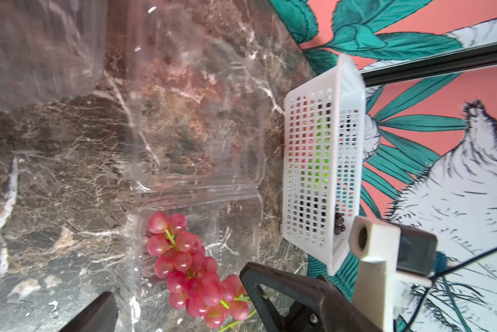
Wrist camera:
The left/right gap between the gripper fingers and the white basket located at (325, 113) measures 17.5 centimetres to the right.
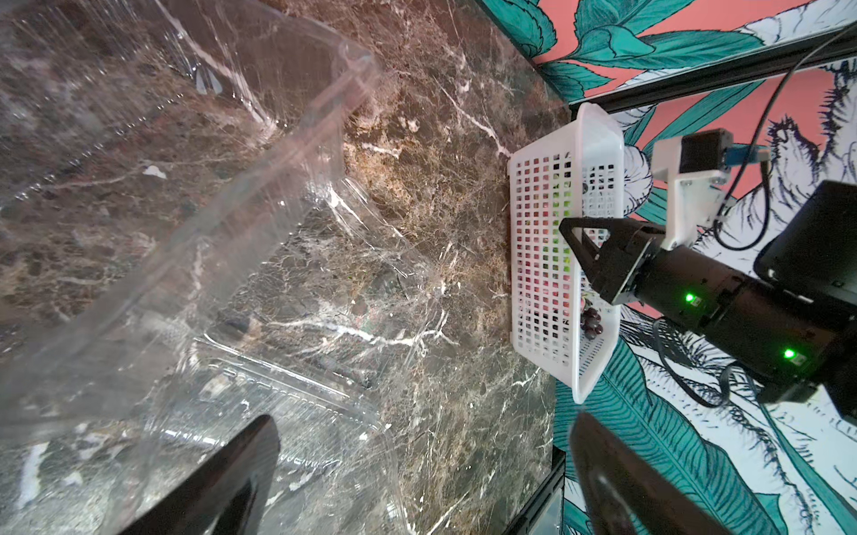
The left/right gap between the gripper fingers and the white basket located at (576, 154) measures 17.5 centimetres to the right.
